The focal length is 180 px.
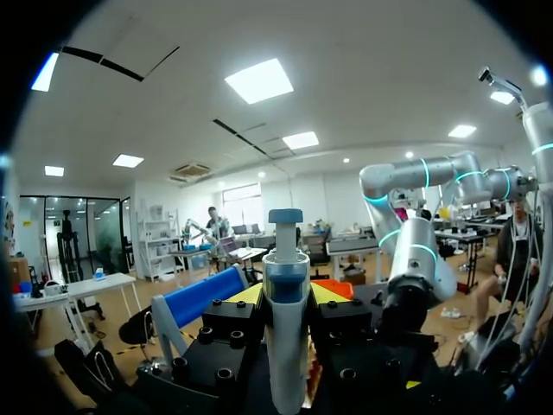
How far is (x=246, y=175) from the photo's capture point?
5.00 meters

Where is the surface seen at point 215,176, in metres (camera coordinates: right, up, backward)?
(-1.885, 1.071, -4.605)

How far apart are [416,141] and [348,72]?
9.672ft

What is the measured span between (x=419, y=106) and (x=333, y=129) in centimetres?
162.4

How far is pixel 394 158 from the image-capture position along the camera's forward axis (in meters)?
4.31

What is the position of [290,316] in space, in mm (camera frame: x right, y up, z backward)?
(2, -49, -81)

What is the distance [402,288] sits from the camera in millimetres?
212

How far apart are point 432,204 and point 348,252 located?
4792 mm

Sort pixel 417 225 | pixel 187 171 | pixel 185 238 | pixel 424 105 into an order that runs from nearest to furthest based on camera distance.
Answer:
1. pixel 417 225
2. pixel 424 105
3. pixel 185 238
4. pixel 187 171

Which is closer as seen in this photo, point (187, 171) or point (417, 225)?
point (417, 225)

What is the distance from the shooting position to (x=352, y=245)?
2165mm

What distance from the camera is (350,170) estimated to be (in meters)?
5.18

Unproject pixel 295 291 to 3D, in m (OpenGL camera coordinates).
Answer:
(0.004, -0.036, -0.082)

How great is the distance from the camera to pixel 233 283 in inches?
18.36

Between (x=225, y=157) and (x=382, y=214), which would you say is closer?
(x=382, y=214)

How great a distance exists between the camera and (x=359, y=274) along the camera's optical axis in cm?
234.3

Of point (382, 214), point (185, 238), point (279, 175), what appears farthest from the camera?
point (279, 175)

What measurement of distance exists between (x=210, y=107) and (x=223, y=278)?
7.473 ft

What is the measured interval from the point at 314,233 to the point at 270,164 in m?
1.99

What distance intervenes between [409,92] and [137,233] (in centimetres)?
608.5

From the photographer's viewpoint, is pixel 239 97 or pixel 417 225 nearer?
pixel 417 225

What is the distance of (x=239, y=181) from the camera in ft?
17.51

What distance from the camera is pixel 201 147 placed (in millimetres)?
2949
